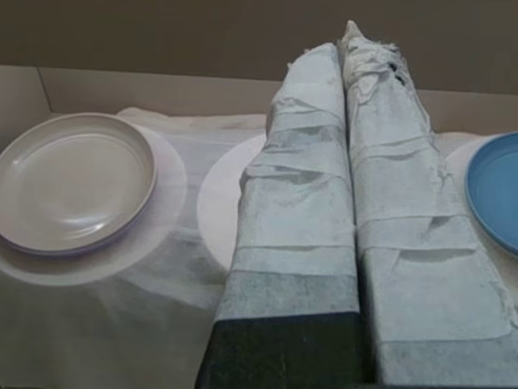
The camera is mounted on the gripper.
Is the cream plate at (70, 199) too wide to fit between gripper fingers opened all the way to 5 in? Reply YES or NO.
YES
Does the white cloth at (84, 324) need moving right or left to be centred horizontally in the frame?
right
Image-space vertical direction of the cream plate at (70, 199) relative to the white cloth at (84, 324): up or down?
up
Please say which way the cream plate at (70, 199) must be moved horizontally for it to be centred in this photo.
right
